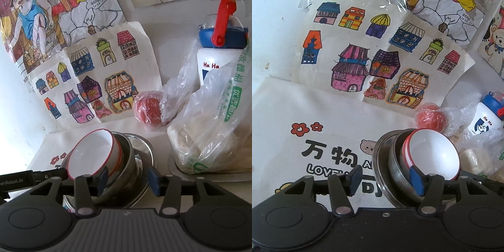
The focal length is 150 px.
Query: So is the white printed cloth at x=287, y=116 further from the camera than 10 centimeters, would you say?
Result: Yes
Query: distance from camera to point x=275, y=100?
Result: Approximately 24 centimeters
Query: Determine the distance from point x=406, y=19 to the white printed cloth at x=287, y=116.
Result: Approximately 29 centimeters
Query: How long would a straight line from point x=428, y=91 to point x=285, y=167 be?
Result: Approximately 34 centimeters
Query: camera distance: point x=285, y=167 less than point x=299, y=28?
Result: Yes
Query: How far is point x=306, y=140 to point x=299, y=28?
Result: Approximately 24 centimeters
